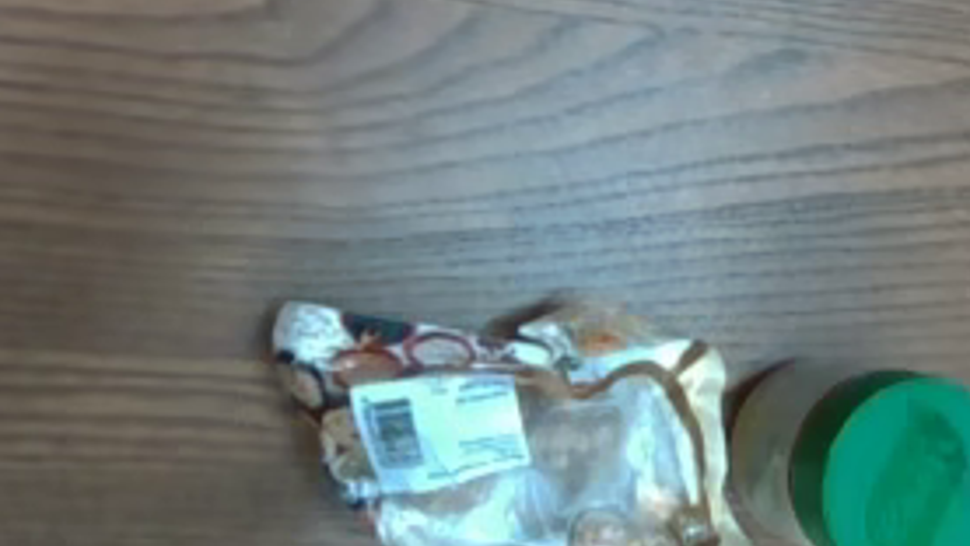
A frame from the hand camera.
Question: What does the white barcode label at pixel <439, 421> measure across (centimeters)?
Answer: 3.6 centimeters

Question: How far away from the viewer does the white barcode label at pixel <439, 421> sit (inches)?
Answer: 13.6 inches

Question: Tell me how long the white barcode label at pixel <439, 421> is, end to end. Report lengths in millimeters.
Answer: 50 millimeters

